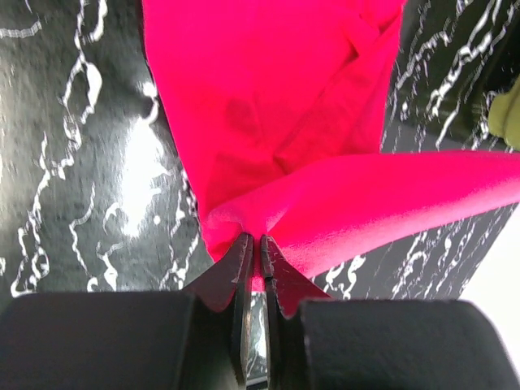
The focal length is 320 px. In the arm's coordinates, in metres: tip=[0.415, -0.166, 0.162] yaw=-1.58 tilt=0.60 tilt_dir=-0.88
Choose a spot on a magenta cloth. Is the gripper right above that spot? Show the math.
Magenta cloth: pixel (273, 85)
Where the gripper would land: (241, 220)
Offset right in the image ≈ 0.086 m
Offset up in the image ≈ 0.044 m
Image right, in the arm's axes = (cos(yaw), sin(yaw)) = (cos(-1.58), sin(-1.58)) = (-0.009, -1.000)
Image up, in the arm's axes = (-sin(yaw), cos(yaw)) = (1.000, -0.009)
Move = offset right × image right + offset up × image up = 0.086 × (-0.009, -1.000) + 0.044 × (1.000, -0.009) = (0.043, -0.086) m
New position = tip + move = (0.415, -0.166) + (0.043, -0.086) = (0.458, -0.252) m
Distance to move = √(0.043² + (-0.086)²) = 0.096 m
Lined up (within 0.02 m)? 0.096 ≥ 0.02, so no
